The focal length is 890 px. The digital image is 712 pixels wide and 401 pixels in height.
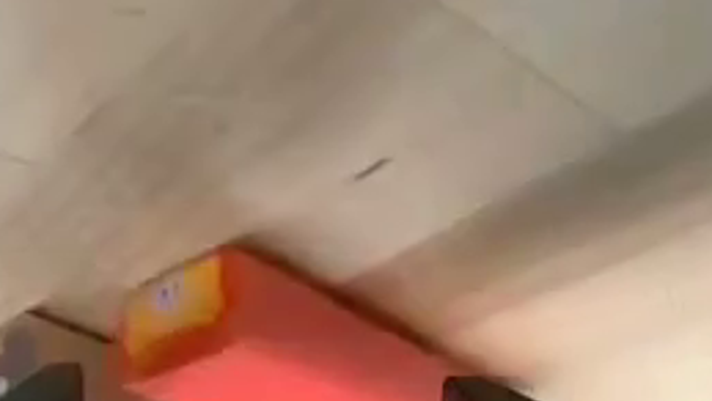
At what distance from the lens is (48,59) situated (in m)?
0.081

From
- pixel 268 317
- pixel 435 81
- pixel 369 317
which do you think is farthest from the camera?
pixel 369 317

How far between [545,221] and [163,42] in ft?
0.183

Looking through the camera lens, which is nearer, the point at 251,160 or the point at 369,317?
the point at 251,160

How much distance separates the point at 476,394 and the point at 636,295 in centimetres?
4.5

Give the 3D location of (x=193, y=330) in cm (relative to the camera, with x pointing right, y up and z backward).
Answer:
(-2.1, -1.7, -11.1)

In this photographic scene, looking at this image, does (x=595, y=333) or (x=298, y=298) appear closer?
(x=298, y=298)

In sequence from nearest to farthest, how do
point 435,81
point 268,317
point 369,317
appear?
1. point 435,81
2. point 268,317
3. point 369,317

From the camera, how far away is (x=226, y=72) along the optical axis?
8.7 cm

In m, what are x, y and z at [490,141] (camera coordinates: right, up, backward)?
(0.014, 0.006, -0.101)

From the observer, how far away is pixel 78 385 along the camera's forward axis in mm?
102

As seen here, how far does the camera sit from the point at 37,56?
81 millimetres

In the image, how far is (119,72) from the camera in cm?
8.5

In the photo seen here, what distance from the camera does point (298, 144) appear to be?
9.7 centimetres

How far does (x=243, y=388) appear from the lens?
0.116 metres

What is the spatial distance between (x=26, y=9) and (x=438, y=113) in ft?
0.140

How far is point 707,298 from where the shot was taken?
13.9cm

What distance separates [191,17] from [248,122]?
0.016 meters

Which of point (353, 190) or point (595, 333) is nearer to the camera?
point (353, 190)

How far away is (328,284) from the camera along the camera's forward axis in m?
0.124

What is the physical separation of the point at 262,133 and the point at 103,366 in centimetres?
4.9

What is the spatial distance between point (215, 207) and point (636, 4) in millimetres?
49

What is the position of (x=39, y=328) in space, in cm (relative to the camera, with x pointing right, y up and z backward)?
(-4.5, -1.8, -12.0)
